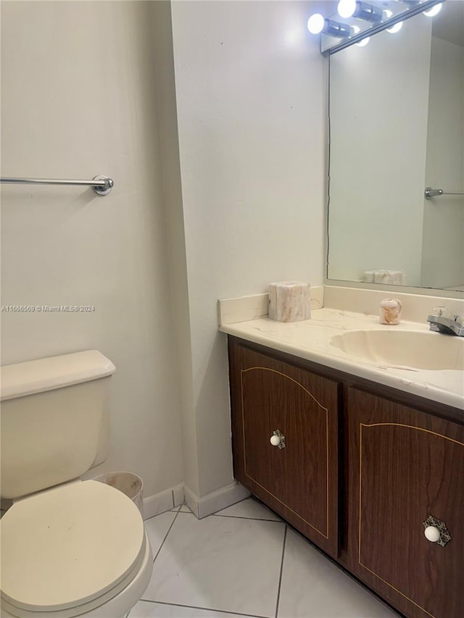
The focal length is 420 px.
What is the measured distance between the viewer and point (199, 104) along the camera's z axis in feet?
4.58

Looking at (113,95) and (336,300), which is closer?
(113,95)

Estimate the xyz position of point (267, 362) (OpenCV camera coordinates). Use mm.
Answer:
(119, 179, 1393)

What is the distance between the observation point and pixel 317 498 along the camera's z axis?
1272mm

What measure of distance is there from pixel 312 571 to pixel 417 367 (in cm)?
74

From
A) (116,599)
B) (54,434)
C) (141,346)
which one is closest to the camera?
(116,599)

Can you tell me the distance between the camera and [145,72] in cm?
142

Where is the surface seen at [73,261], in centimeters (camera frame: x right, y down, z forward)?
(-51, -16, 136)

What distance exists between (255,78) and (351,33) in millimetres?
433

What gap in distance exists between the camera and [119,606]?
862 millimetres

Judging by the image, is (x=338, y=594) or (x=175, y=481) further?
(x=175, y=481)

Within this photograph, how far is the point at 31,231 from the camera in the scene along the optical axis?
1.28 metres

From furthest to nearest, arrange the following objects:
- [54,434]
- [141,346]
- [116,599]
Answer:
[141,346] → [54,434] → [116,599]

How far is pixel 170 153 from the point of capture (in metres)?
1.44

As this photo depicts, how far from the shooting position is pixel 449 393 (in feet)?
2.81

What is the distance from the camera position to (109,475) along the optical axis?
59.4 inches

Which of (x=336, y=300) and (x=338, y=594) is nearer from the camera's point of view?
(x=338, y=594)

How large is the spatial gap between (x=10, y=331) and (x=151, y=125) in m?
0.83

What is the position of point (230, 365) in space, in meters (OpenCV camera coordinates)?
(0.00, 0.22, 1.59)

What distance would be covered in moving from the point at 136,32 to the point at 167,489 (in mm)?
1659

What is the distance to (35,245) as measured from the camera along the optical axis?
1288 mm

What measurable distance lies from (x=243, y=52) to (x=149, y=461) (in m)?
1.54

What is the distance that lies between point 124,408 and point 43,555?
0.64m
